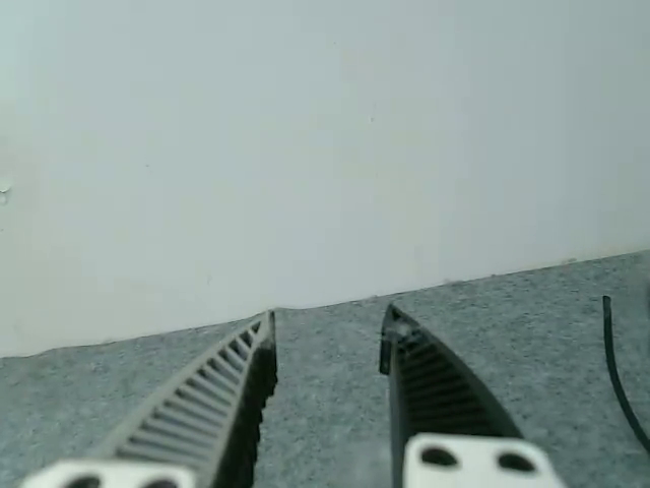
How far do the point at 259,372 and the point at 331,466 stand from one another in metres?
0.202

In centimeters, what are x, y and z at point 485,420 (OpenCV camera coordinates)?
(3.0, 3.3, 8.5)

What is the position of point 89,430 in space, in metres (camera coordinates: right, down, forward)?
(-0.184, 0.146, 0.363)

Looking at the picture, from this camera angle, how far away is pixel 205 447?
0.080m

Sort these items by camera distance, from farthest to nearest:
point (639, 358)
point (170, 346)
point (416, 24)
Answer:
point (170, 346), point (416, 24), point (639, 358)

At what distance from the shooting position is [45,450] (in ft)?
1.144

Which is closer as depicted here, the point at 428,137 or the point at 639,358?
the point at 639,358

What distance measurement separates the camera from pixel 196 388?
9.5 centimetres

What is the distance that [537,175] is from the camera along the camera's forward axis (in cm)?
43.4

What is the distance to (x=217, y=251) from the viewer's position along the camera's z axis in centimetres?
46.9

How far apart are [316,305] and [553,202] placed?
254 mm

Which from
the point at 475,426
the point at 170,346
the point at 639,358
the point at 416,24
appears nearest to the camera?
the point at 475,426

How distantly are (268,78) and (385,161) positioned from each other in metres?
0.131

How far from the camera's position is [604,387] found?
29.5cm

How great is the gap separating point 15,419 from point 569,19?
586mm

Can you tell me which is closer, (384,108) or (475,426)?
(475,426)

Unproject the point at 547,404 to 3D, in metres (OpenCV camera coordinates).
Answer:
(0.143, 0.101, 0.292)

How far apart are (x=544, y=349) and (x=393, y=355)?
0.912 ft

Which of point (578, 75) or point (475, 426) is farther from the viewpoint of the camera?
point (578, 75)

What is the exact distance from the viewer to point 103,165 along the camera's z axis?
1.467 feet

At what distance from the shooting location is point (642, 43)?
0.393m

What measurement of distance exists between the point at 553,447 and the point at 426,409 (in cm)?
21.8

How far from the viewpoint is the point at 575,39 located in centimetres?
39.5
